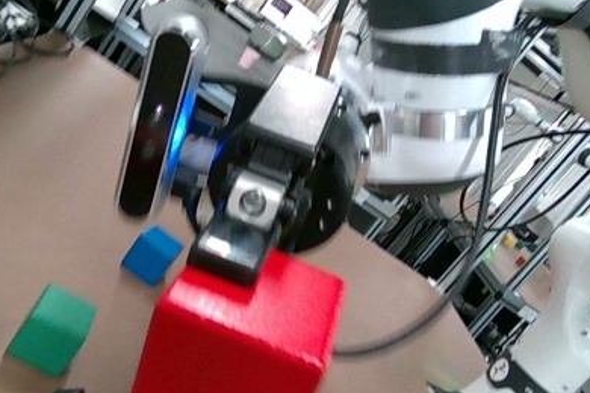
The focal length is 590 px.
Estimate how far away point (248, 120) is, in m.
0.312
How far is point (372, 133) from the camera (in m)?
0.419
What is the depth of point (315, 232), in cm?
36.0
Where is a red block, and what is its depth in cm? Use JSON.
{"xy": [236, 357], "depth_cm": 25.8}
